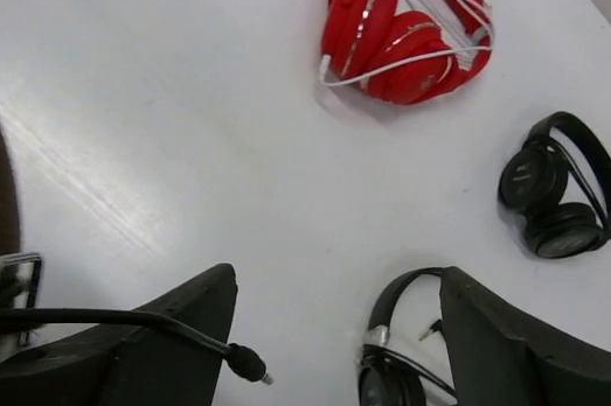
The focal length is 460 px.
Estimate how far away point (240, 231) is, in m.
0.37
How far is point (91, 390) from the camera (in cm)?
7.0
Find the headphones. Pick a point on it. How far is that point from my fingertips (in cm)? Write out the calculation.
Where the fingertips would meet: pixel (335, 276), depth ≈ 14.9 cm
Headphones: pixel (560, 231), depth ≈ 43.6 cm
Ahead = object depth - fingertip depth = 43.6 - 14.9 = 28.7 cm
Right of the fingertips ≈ 20.3 cm
Down from the fingertips ≈ -0.5 cm
Distance = sqrt(ahead^2 + right^2 + down^2) = sqrt(28.7^2 + 20.3^2 + (-0.5)^2) = 35.2 cm
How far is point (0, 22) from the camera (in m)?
0.33
